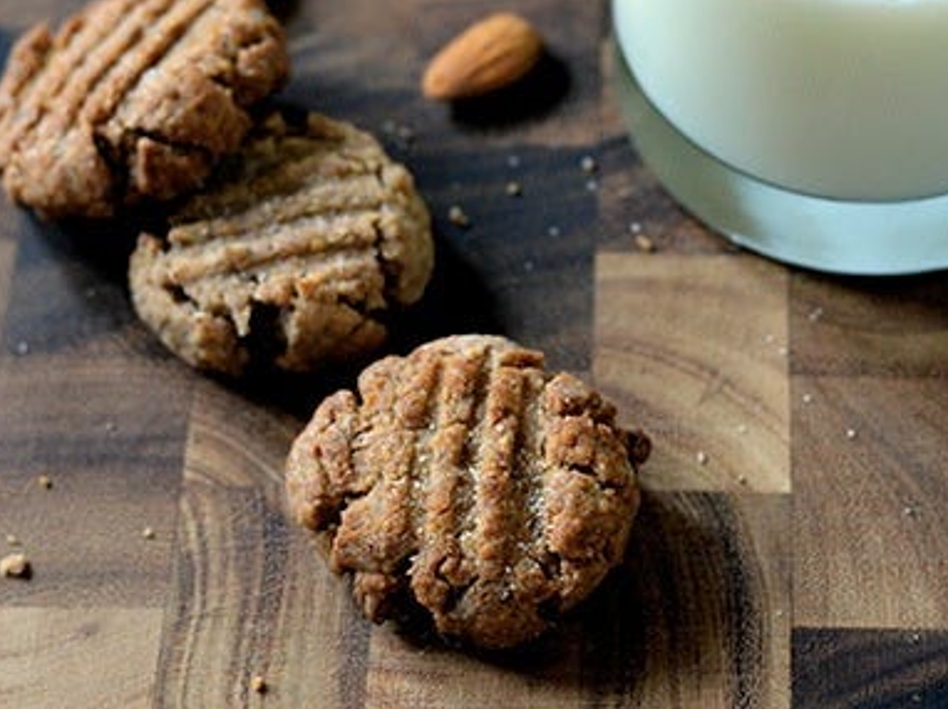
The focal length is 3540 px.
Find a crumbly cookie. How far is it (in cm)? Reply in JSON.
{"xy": [467, 489], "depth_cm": 47.8}
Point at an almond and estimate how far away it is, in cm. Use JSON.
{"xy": [482, 58], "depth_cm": 53.1}
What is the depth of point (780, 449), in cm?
50.1
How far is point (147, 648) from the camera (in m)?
0.487
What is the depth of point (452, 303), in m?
0.514
